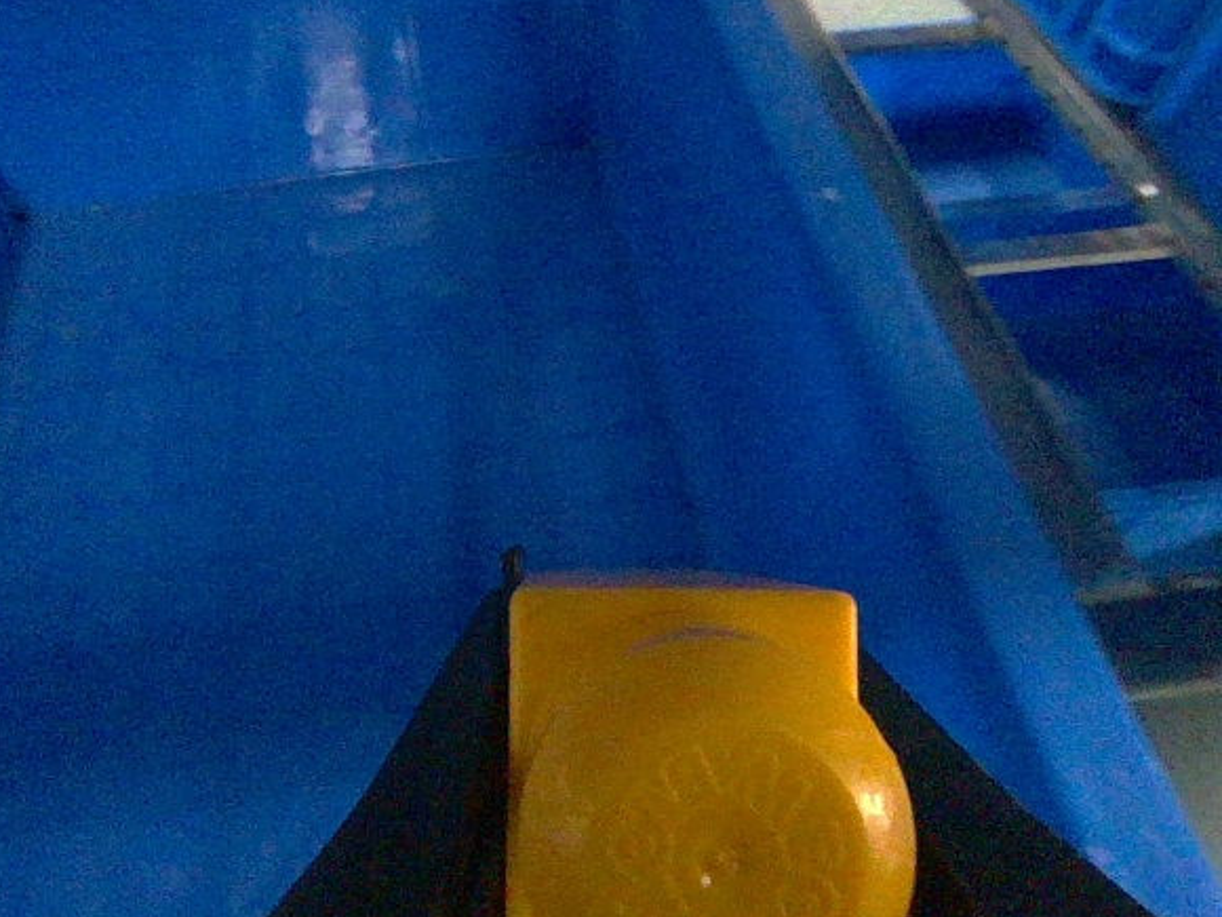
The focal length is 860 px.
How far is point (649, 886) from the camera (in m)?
0.060
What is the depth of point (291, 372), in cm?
38.4
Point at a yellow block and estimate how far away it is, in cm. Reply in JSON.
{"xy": [704, 772], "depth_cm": 6.0}
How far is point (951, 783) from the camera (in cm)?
7.0
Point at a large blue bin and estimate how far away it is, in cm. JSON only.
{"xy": [466, 235], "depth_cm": 42.3}
